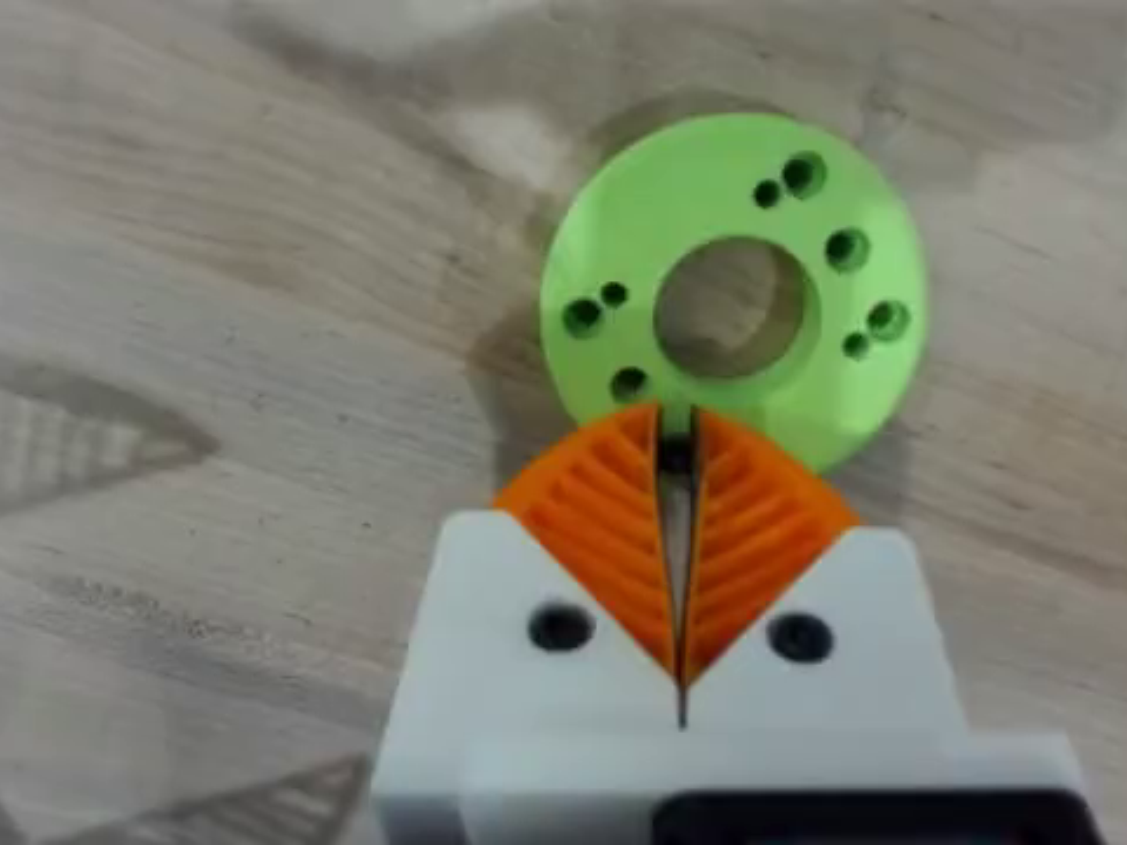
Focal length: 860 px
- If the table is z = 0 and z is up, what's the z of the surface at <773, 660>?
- 4.9 inches
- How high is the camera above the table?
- 8.3 inches
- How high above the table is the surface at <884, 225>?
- 0.7 inches
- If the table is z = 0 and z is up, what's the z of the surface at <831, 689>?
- 5.1 inches
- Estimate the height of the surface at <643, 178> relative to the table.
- 0.8 inches
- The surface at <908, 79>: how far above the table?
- 0.0 inches
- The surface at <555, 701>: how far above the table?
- 5.0 inches
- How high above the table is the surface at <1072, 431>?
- 0.0 inches
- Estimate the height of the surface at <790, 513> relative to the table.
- 3.4 inches
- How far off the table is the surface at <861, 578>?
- 4.4 inches
